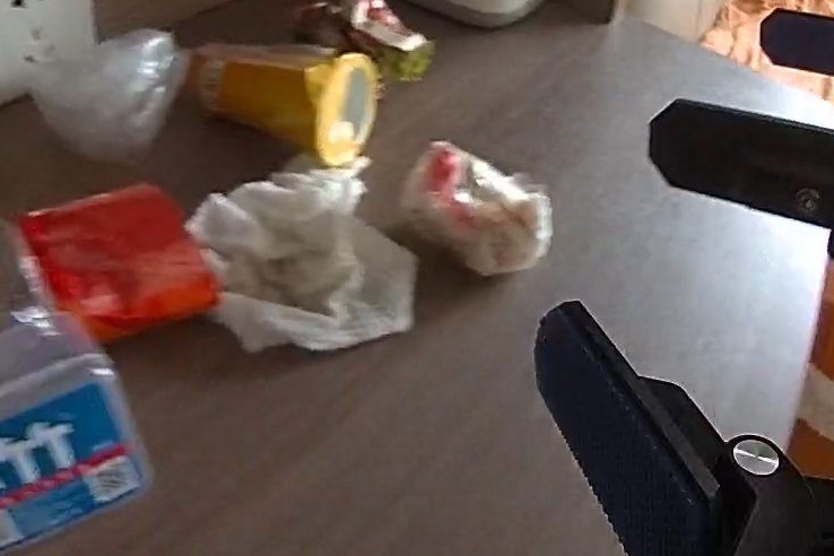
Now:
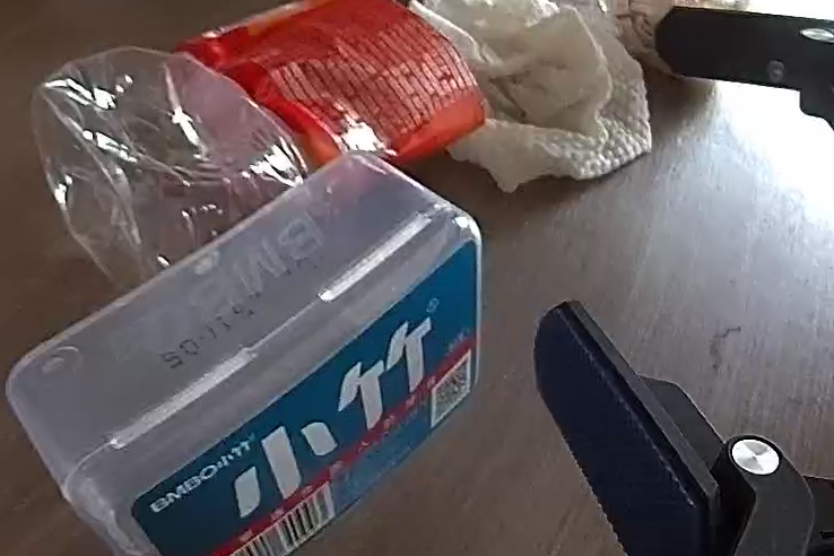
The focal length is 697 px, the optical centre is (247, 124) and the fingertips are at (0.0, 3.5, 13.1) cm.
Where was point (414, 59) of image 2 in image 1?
[158, 249]
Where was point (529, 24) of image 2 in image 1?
[303, 218]
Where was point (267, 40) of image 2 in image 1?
[63, 223]
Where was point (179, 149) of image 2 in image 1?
[4, 290]
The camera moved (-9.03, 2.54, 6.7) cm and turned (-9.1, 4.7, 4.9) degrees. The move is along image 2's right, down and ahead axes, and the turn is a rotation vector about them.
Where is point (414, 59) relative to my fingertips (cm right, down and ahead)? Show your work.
In image 1: (158, 249)
Lens distortion: small
Without the rotation = (158, 249) rotated by (9.1, -4.7, -4.9) degrees = (107, 147)
Parallax in x = 107 - 414 = -307 px
Pixels from centre = 107 - 247 = -140 px
Depth = (focal length * move right - pixels from centre * move ahead) / parallax = (697 * (-9.03) - (-140) * 6.7) / (-307) = (-6293.91 - (-938)) / (-307) = -5355.91 / (-307) = 17.4 cm
Right of the camera ~ 4.3 cm
Down from the camera ~ -1.7 cm
From the fingertips = (right, down, depth) - fingertips = (4.3, -1.7, 17.4) - (0.0, 3.5, 13.1) = (4.3, -5.2, 4.3) cm
Would closing now pinch that exact spot? no
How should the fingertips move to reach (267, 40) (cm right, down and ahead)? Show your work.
In image 1: (63, 223)
Lens distortion: small
Without the rotation = (63, 223) rotated by (9.1, -4.7, -4.9) degrees = (7, 131)
Parallax in x = 7 - 267 = -260 px
Pixels from centre = 7 - 247 = -240 px
Depth = (focal length * move right - pixels from centre * move ahead) / parallax = (697 * (-9.03) - (-240) * 6.7) / (-260) = (-6293.91 - (-1608)) / (-260) = -4685.91 / (-260) = 18.0 cm
Right of the camera = (x - centre x) * depth / focal length = (267 - 247) * 18.0 / 697 = 0.5 cm
Down from the camera = (y - centre y) * depth / focal length = (40 - 124) * 18.0 / 697 = -2.2 cm
From the fingertips = (right, down, depth) - fingertips = (0.5, -2.2, 18.0) - (0.0, 3.5, 13.1) = (0.5, -5.7, 4.9) cm
Would closing now pinch that exact spot? no
